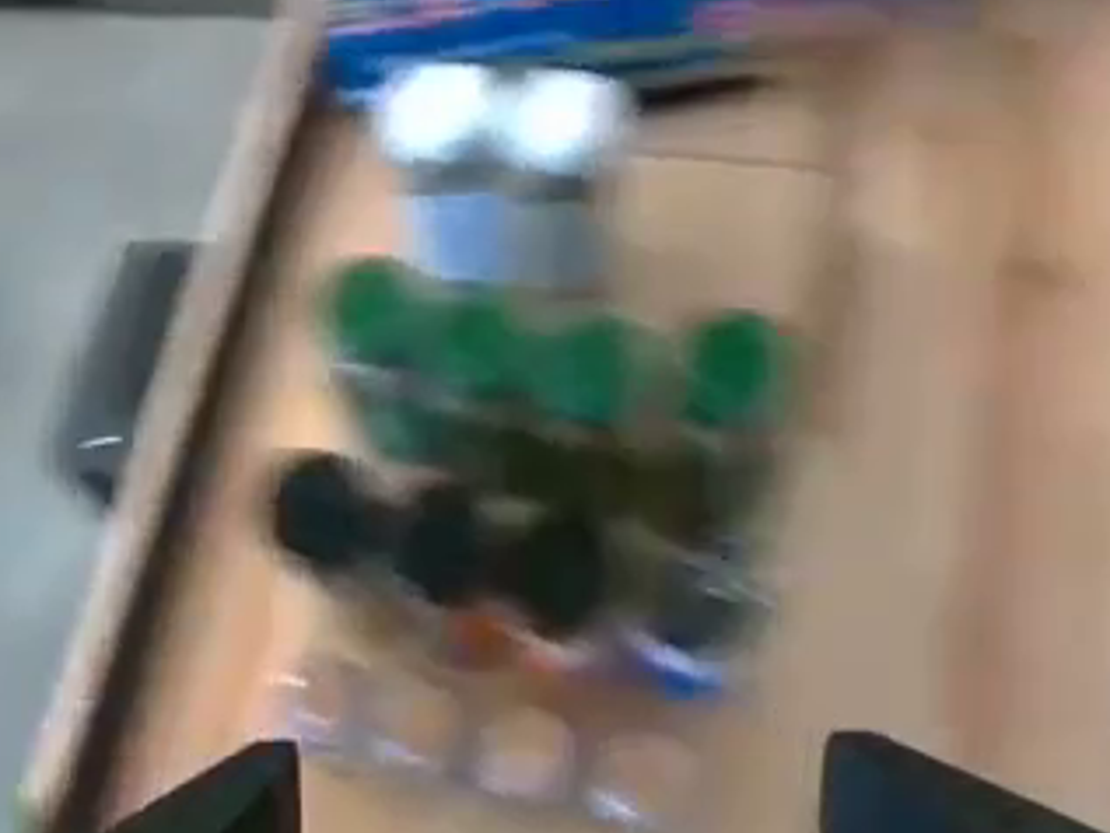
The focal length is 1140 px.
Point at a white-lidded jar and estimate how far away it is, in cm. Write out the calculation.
Position in the image: (569, 117)
Edge pixels: (534, 287), (576, 70)
Size in the image = √((576 - 534)² + (287 - 70)²) = 221 px
Real size ≈ 9.6 cm
Depth = focal length × real size / size in the image = 1140 × 9.6 / 221 = 49.5 cm
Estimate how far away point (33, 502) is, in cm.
156.1
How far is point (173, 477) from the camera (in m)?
0.596
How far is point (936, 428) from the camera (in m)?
0.547
